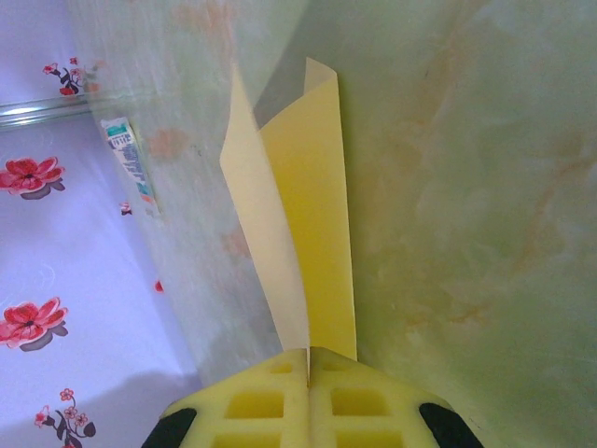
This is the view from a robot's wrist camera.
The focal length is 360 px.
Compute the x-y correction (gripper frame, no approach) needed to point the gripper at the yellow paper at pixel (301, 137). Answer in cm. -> 0.2 left, 5.0 up
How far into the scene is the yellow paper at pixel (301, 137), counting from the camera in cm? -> 10.9
